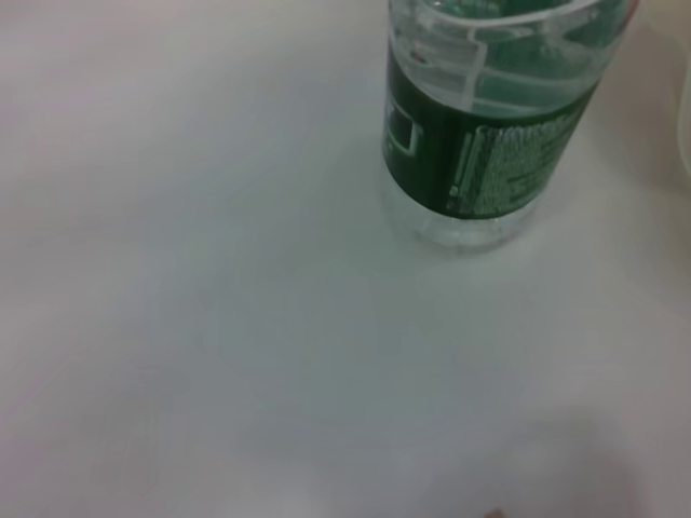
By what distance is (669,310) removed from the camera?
0.754 feet

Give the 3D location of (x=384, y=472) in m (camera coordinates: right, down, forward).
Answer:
(0.010, 0.067, 0.207)

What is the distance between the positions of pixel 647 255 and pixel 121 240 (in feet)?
0.63

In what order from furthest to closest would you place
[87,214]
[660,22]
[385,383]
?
[660,22]
[87,214]
[385,383]

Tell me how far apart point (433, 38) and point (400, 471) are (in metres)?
0.13

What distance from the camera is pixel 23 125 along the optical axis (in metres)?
0.27

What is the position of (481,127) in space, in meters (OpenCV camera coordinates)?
(0.033, -0.035, 0.170)

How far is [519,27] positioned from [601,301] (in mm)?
120

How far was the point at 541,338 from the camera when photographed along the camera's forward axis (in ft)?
0.74

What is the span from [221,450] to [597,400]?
0.405ft

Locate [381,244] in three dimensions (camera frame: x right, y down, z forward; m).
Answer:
(0.011, -0.006, 0.241)

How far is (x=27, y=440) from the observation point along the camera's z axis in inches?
8.35

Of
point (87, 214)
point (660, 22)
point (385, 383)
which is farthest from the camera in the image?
point (660, 22)

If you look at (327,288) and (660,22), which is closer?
(327,288)

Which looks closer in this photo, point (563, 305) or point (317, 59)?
point (563, 305)

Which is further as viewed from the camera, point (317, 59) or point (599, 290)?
point (317, 59)

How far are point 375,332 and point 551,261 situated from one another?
70 millimetres

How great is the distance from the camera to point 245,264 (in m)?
0.24

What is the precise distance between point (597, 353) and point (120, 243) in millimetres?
174

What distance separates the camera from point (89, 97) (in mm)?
270

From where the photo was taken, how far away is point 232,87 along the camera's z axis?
27.3cm

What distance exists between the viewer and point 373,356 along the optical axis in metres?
0.22

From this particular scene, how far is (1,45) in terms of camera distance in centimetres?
28.3
